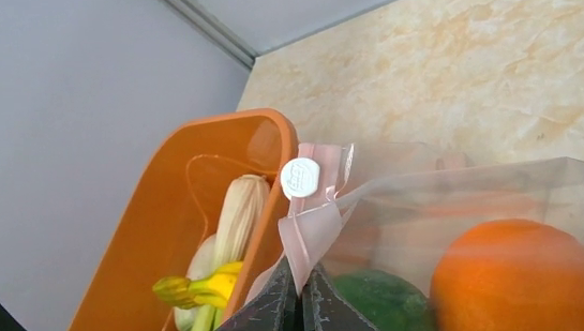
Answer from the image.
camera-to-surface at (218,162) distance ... 59 centimetres
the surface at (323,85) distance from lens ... 71 centimetres
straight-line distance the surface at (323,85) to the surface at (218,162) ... 22 centimetres
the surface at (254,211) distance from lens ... 56 centimetres
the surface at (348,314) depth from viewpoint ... 9 centimetres
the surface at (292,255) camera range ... 13 centimetres
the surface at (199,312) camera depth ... 53 centimetres
